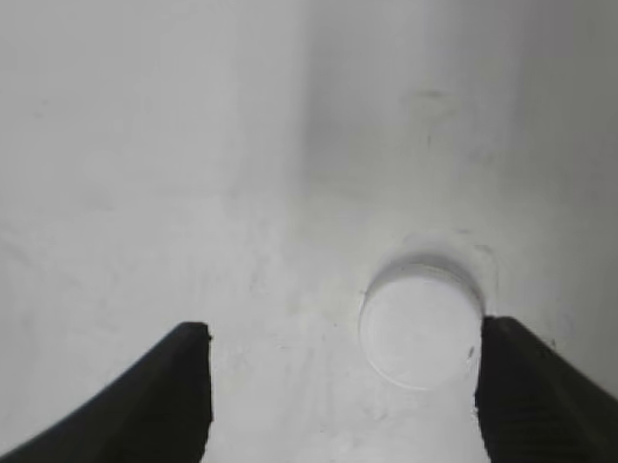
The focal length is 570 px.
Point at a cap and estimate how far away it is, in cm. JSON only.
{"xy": [421, 327], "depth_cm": 18.9}
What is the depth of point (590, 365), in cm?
18.4
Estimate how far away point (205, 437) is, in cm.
11.8
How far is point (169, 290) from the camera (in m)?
0.203
